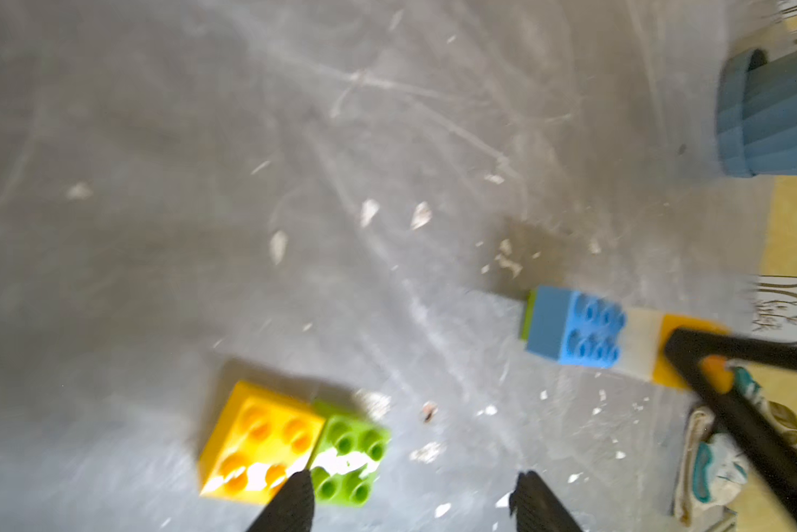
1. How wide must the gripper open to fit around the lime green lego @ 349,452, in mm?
30
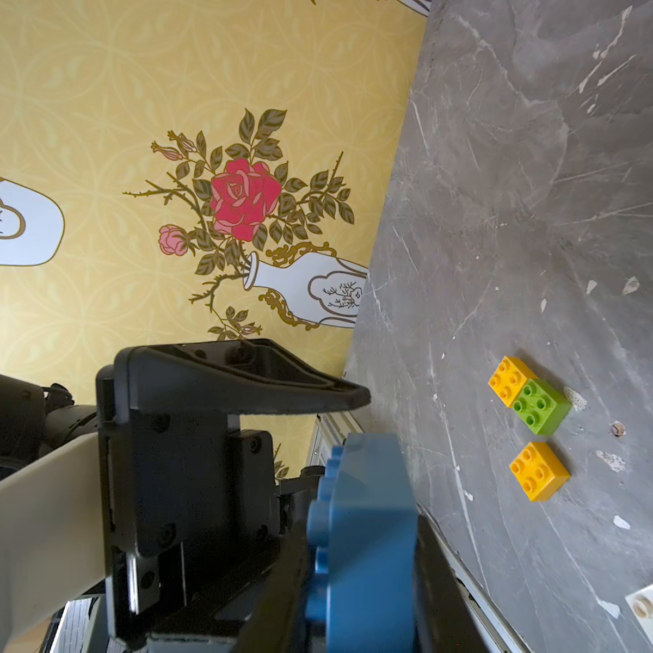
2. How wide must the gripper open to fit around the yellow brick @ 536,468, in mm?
35
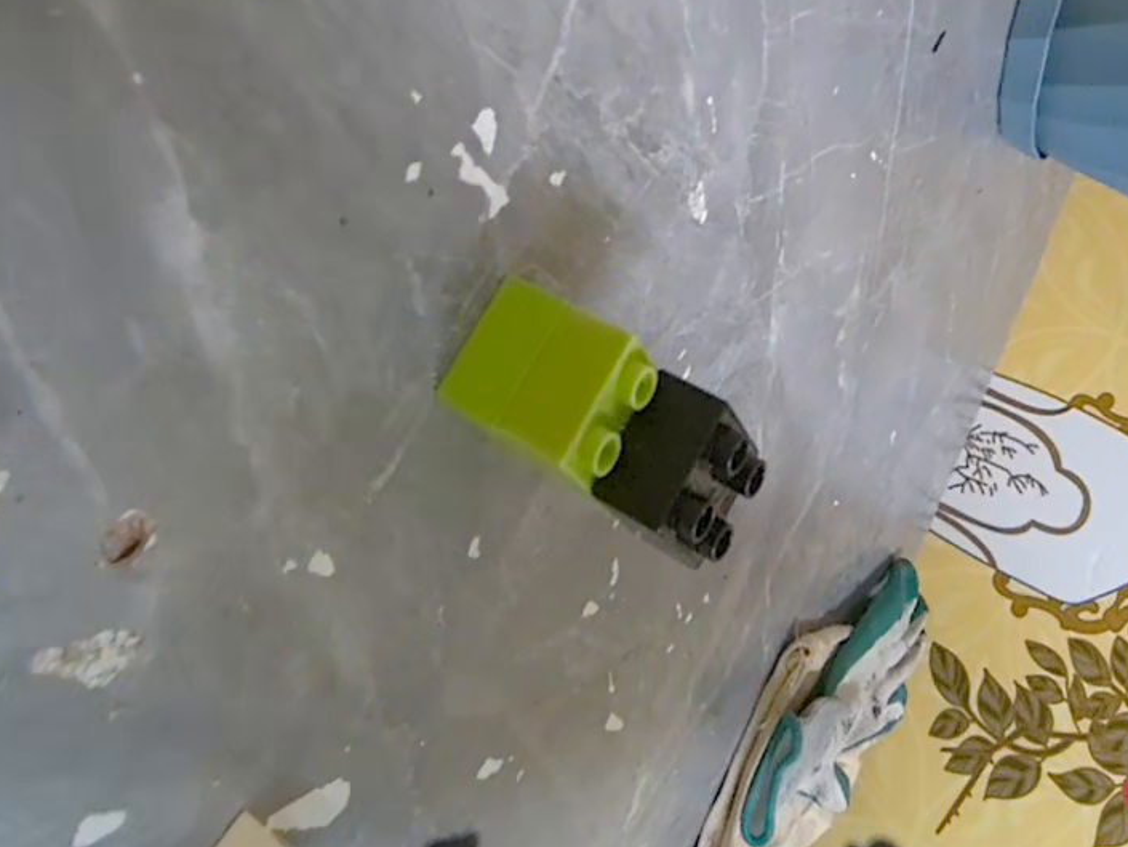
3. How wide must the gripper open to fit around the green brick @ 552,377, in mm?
40
